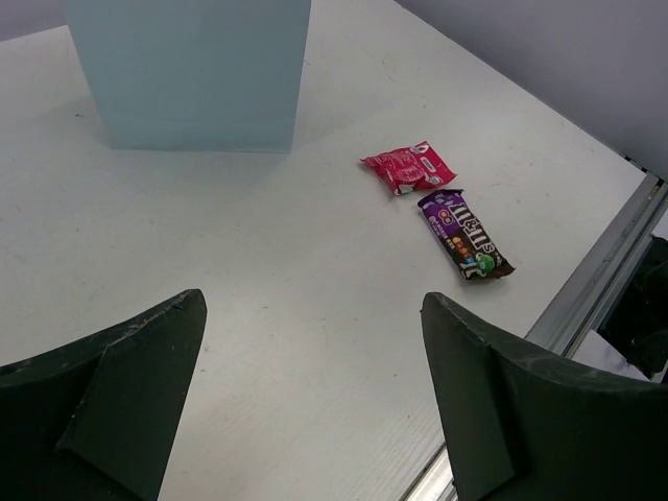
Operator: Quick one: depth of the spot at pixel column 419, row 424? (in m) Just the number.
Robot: 0.367
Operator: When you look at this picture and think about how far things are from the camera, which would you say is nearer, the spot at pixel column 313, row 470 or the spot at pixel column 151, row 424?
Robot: spot at pixel column 151, row 424
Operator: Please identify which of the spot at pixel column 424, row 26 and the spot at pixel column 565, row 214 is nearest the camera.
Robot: spot at pixel column 565, row 214
